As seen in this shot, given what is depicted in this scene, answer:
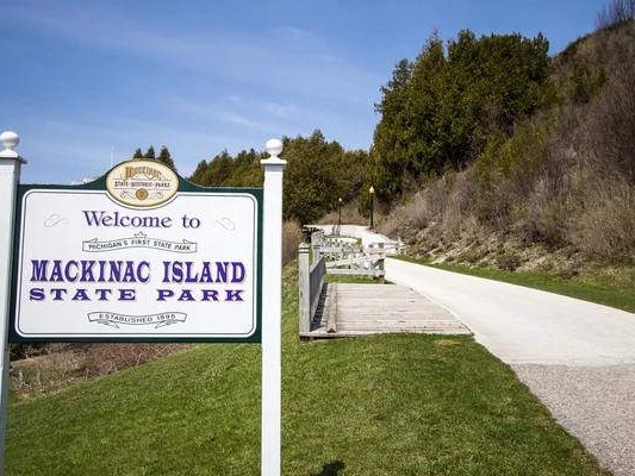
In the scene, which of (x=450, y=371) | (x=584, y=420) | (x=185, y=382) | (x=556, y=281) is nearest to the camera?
(x=584, y=420)

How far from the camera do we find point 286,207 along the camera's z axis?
48232 mm

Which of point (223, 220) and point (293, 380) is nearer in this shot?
point (223, 220)

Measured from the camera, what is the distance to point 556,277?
19.3m

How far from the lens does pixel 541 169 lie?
24.3 meters

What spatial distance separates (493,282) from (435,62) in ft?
113

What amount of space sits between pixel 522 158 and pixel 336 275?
1106 centimetres

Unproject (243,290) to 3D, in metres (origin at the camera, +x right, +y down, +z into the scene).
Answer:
(-0.49, 0.35, 3.64)

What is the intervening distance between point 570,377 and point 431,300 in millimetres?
6609

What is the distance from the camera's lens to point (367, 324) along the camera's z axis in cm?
1029

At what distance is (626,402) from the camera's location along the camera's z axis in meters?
6.10

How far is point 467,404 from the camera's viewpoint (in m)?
6.00

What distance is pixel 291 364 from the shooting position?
27.3 feet

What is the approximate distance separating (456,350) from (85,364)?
1575cm

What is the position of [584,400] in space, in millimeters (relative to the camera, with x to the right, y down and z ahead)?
(2942, 1794, 6151)

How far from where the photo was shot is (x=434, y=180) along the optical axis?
133 ft

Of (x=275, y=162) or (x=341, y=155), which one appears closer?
(x=275, y=162)

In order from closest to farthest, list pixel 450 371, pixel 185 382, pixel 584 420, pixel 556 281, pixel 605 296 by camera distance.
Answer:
pixel 584 420 < pixel 450 371 < pixel 185 382 < pixel 605 296 < pixel 556 281

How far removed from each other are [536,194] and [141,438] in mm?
21012

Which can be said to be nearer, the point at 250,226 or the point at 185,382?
the point at 250,226

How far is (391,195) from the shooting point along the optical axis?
2011 inches

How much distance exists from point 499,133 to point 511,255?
12.8 m

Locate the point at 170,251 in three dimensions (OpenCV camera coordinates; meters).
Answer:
(-0.97, 0.09, 3.64)
